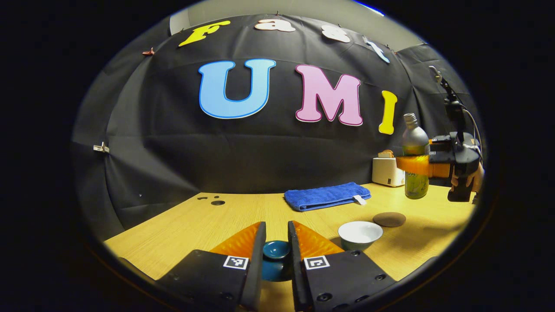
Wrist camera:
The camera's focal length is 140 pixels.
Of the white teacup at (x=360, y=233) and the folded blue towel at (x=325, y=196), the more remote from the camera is the folded blue towel.
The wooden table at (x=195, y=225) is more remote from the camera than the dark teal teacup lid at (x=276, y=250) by 172mm.
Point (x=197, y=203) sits 434mm from the camera.
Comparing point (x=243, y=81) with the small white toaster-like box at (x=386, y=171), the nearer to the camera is point (x=243, y=81).
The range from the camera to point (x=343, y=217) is 324mm.
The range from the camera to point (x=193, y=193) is 550mm.
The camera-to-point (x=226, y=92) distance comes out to 459mm.
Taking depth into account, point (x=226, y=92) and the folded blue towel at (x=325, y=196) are 583mm apart.
